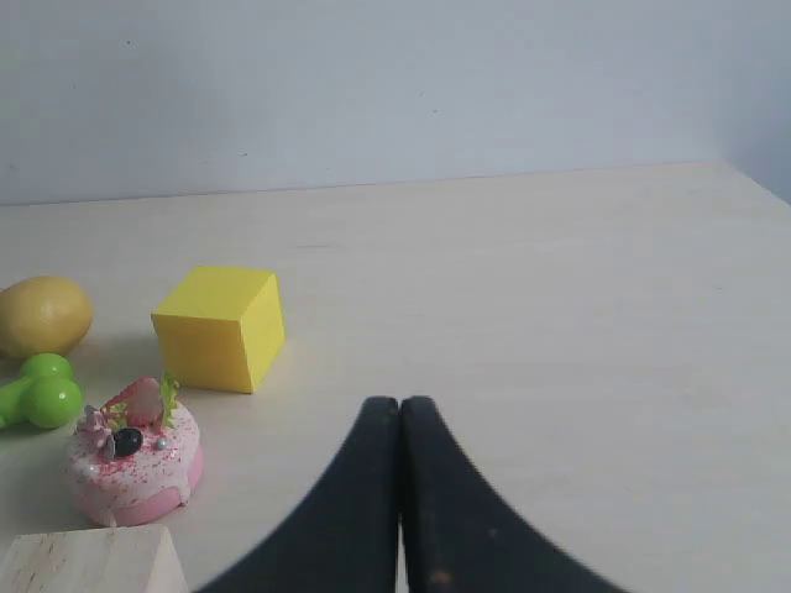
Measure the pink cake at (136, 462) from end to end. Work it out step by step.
True size ≈ 6.4 cm
Edge pixels: (106, 402), (163, 515)
Size in pixels = √((163 - 106)² + (515 - 402)²) = 127 px
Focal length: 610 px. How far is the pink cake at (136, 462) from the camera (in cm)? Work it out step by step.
Depth = focal length × true size / size in pixels = 610 × 6.4 / 127 = 30.7 cm
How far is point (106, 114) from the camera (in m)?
0.628
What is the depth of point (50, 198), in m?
0.671
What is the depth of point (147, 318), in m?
0.474
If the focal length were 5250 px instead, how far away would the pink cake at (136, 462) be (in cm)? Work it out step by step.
Depth = focal length × true size / size in pixels = 5250 × 6.4 / 127 = 264.6 cm
